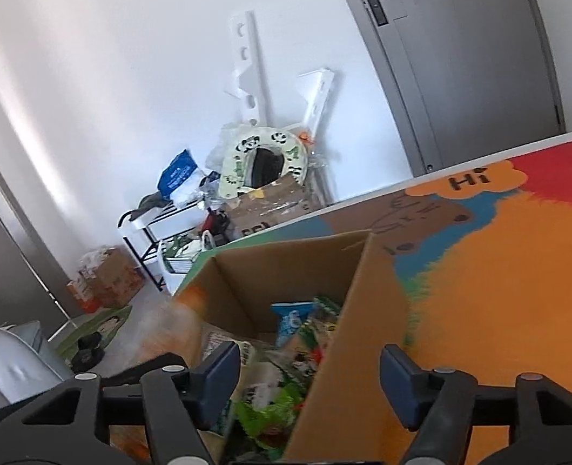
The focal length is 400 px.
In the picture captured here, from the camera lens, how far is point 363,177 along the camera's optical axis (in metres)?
2.003

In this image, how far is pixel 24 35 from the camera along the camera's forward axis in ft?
6.071

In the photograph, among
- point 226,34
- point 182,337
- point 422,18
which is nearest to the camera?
point 182,337

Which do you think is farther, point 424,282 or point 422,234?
point 422,234

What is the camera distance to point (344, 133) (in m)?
1.905

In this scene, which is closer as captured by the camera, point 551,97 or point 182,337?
point 182,337

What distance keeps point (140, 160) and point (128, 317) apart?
907mm

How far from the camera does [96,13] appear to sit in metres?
1.760

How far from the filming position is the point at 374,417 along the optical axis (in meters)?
0.220

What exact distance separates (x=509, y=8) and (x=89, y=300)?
2949 mm

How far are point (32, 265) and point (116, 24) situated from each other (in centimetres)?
168.9

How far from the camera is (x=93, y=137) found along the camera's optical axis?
214.6 centimetres

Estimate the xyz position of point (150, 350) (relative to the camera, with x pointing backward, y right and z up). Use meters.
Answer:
(-0.197, -0.071, -0.060)

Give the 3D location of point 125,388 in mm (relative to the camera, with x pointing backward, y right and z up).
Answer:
(-88, -40, -37)

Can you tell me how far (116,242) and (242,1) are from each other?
168.2 cm

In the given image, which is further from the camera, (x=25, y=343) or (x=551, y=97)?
(x=551, y=97)

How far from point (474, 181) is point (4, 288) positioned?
2823 mm

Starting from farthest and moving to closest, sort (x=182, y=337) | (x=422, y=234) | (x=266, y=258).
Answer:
(x=422, y=234) → (x=266, y=258) → (x=182, y=337)

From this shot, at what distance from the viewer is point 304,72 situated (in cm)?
178.2

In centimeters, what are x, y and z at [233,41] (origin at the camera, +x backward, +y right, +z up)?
(-175.5, -25.7, 90.1)

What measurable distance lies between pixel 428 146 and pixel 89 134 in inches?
73.93

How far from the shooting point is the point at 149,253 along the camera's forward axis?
7.522ft

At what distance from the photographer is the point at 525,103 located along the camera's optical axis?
1650 millimetres
